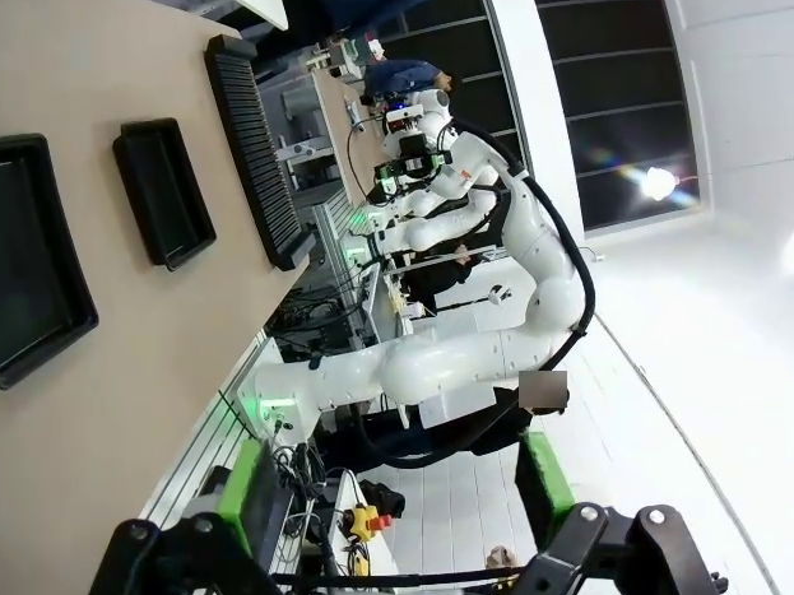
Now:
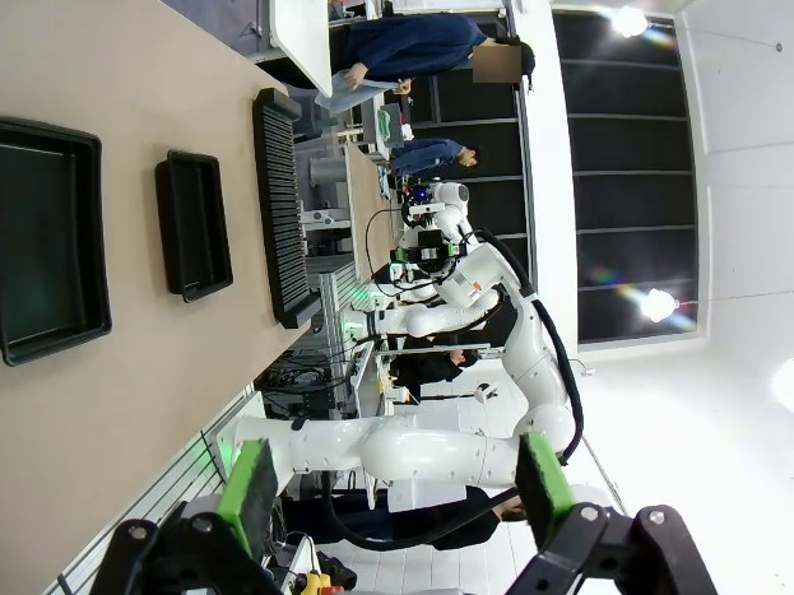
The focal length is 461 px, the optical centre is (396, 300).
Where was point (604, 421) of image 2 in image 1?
[620, 303]
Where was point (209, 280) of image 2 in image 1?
[193, 242]
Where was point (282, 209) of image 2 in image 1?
[255, 152]
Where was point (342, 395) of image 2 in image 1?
[357, 322]
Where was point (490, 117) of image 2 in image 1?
[458, 19]
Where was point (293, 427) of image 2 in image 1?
[311, 367]
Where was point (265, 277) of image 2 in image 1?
[252, 224]
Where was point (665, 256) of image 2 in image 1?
[659, 133]
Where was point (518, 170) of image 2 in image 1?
[496, 66]
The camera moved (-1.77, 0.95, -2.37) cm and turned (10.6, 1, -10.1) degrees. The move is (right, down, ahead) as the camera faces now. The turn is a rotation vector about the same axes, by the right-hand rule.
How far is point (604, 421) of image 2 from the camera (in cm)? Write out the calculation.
Match in image 1: (620, 303)
Lens distortion: too large to triangulate
Depth by eye ≈ 403.0 cm
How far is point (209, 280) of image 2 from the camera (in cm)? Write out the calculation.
Match in image 1: (193, 242)
Lens distortion: too large to triangulate
Depth by eye ≈ 63.8 cm
